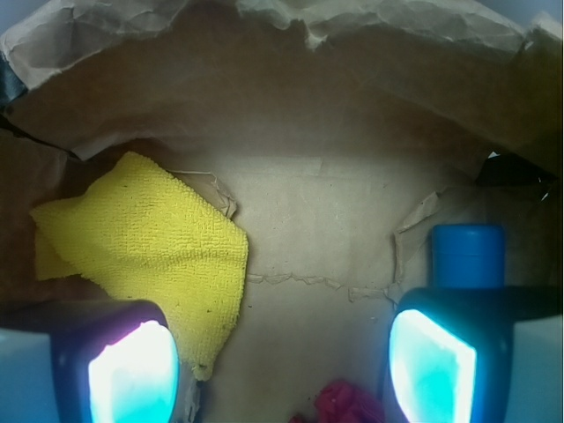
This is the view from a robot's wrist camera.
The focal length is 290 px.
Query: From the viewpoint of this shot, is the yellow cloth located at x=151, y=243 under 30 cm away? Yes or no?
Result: yes
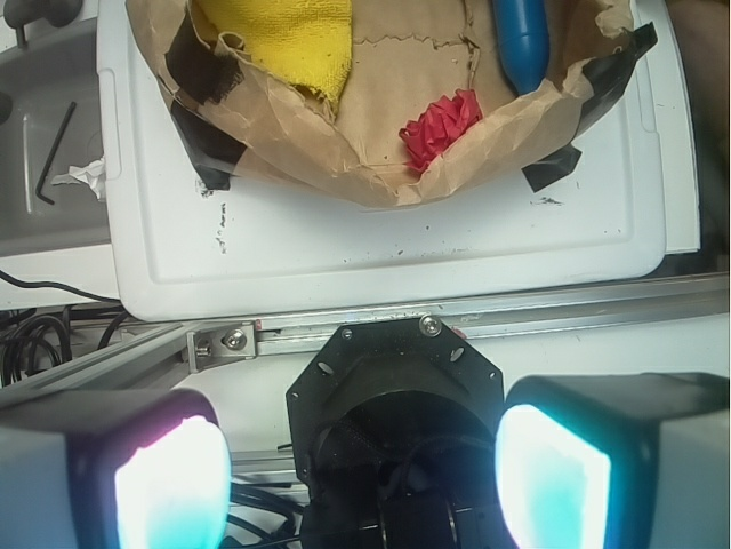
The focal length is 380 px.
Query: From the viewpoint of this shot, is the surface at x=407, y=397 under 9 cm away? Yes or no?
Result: no
